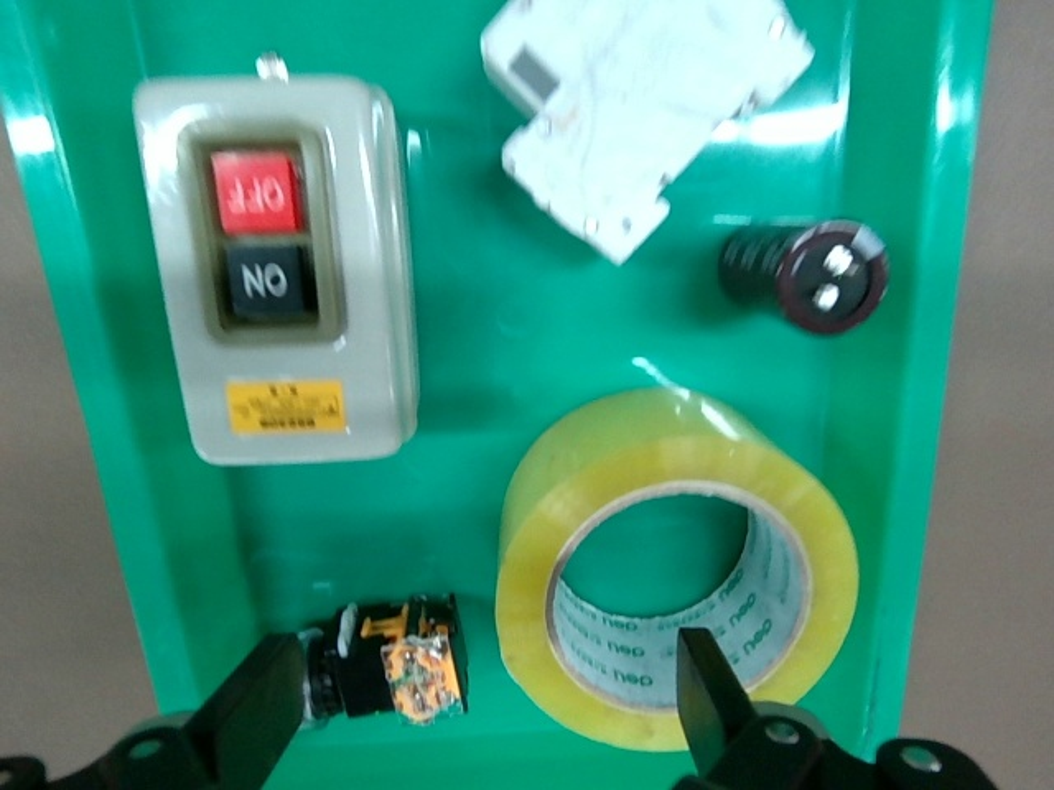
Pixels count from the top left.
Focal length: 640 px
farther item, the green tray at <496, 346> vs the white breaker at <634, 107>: green tray
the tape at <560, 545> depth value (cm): 19
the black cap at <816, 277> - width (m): 0.03
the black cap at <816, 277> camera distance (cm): 16
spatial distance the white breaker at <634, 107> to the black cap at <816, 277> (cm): 6
